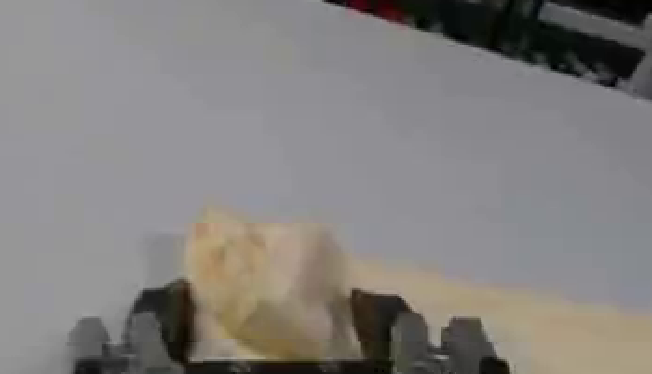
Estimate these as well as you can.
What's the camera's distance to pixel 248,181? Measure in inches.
~12.5 in.
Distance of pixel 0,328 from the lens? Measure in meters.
~0.193 m.
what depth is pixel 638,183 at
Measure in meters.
~0.486 m.
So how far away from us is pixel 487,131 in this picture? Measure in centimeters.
~48.0 cm.
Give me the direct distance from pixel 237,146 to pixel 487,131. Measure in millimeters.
~217 mm.
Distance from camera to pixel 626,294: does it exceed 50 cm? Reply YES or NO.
NO.
